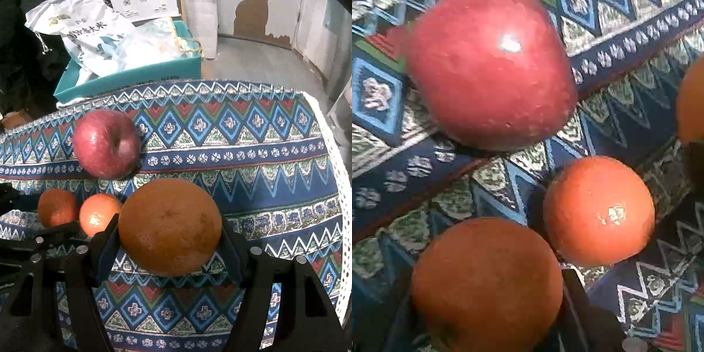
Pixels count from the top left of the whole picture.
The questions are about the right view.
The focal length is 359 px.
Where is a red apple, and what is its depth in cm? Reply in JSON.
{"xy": [491, 66], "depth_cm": 11.5}
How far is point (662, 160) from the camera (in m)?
0.18
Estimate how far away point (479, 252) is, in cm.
9.5
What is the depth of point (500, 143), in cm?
14.0
